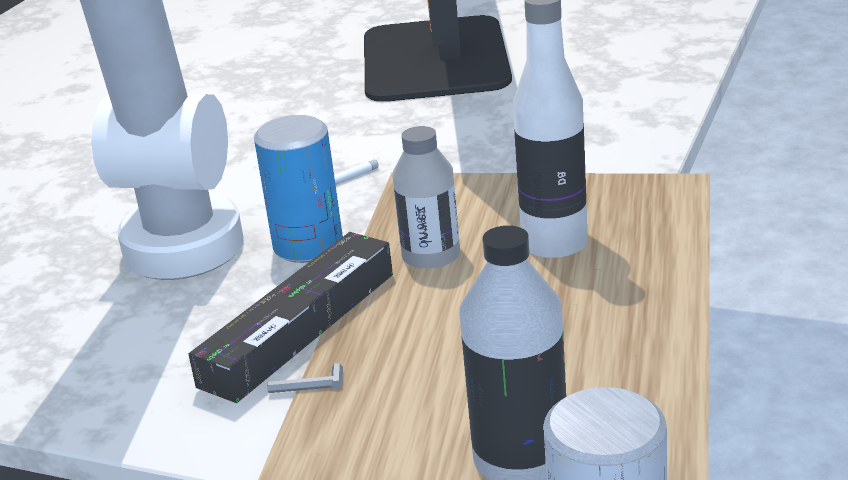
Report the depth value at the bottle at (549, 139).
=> Around 1.14 m
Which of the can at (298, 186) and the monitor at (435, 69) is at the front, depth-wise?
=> The can
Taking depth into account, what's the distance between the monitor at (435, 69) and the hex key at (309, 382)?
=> Around 0.61 m
